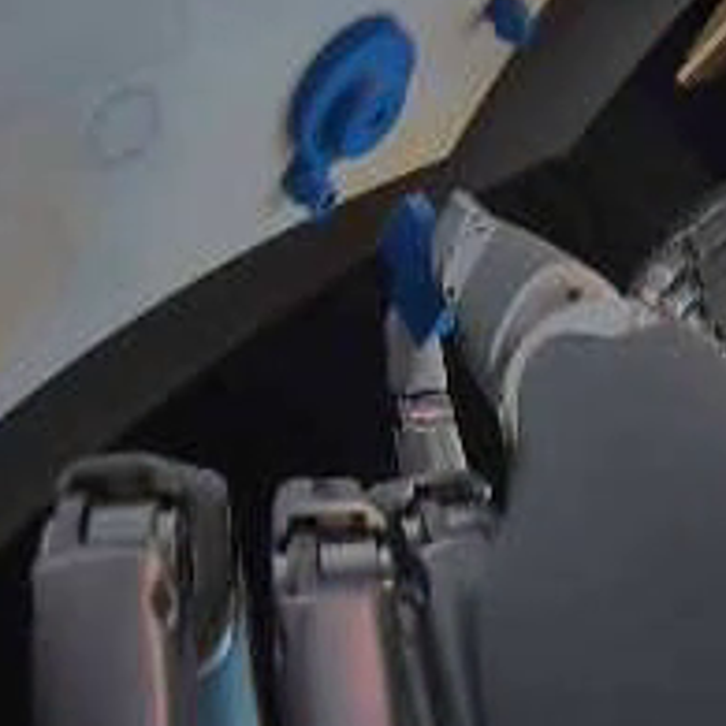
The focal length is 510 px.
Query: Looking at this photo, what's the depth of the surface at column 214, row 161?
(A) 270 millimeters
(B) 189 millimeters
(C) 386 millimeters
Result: B
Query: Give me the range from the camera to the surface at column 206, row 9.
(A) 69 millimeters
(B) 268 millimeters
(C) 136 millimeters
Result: C
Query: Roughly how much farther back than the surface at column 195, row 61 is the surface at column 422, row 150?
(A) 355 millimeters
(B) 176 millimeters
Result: B
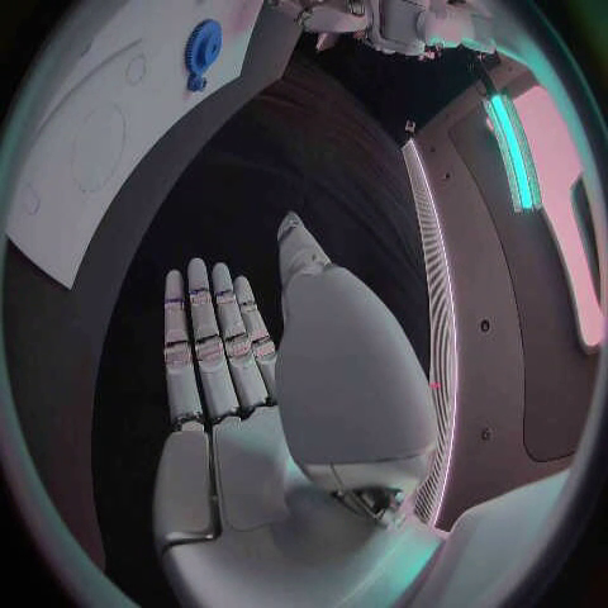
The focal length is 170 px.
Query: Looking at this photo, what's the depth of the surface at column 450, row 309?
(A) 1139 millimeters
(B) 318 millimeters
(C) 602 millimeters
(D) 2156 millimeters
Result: A
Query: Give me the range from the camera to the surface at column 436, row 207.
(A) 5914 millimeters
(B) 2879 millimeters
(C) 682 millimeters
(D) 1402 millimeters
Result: D
